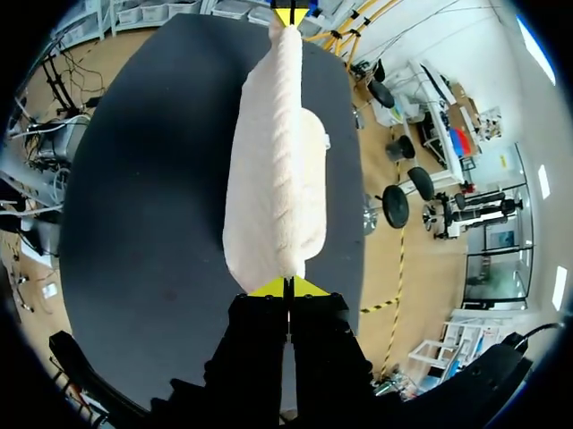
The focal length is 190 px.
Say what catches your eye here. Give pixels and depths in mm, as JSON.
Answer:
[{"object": "towel", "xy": [272, 171], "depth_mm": 135}]

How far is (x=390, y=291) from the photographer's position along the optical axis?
1.51 m

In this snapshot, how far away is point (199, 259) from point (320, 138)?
35.3 cm

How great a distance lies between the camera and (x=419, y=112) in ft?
6.24

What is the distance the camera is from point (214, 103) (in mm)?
331

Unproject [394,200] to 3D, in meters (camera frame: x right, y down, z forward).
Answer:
(0.688, -0.082, 1.122)

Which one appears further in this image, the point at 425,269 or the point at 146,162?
the point at 425,269

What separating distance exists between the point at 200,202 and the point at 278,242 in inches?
9.26

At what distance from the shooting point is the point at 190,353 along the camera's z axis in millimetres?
240

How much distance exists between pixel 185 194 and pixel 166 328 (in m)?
0.25

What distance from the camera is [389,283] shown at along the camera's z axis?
4.973 feet

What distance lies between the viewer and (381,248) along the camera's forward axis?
1.52 metres

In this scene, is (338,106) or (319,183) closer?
(319,183)

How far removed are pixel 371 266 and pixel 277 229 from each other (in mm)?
1538

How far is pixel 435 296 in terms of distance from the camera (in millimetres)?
1949

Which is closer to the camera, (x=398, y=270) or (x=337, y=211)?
(x=337, y=211)

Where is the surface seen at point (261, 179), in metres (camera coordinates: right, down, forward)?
(-0.023, -0.026, 0.145)

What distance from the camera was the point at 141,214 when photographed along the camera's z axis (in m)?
0.25
